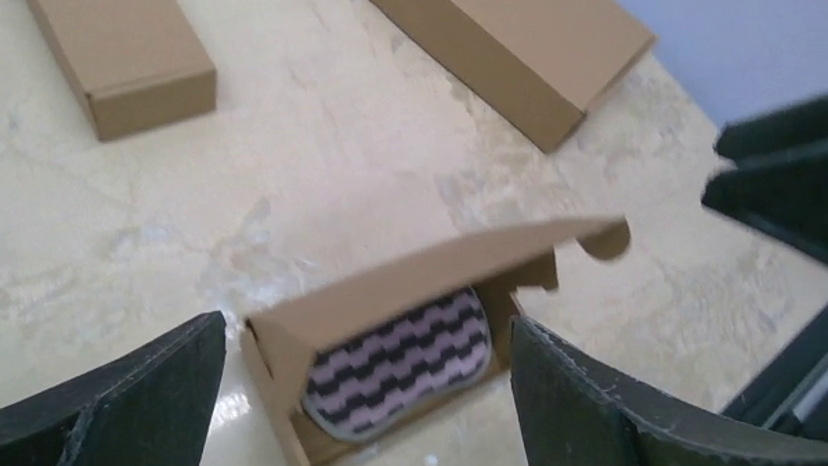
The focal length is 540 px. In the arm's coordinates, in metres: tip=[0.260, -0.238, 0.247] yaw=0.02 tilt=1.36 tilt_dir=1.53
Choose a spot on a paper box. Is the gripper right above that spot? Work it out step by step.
Paper box: at (138, 69)
Spot straight below the gripper: (286, 439)
Error right in the image ≈ -0.129 m
Error up in the image ≈ 0.240 m
Image right, in the arm's axes = (cos(yaw), sin(yaw)) = (cos(0.02), sin(0.02)) = (1.000, 0.020)
Image up, in the arm's axes = (-sin(yaw), cos(yaw)) = (-0.020, 1.000)
Move = error right × image right + error up × image up = -0.129 × (1.000, 0.020) + 0.240 × (-0.020, 1.000) = (-0.134, 0.237) m
Target = tip + move = (0.260, -0.238) + (-0.134, 0.237) = (0.126, -0.001) m
Distance to move = √((-0.134)² + 0.237²) = 0.272 m
Lined up (within 0.02 m)? 0.272 ≥ 0.02, so no
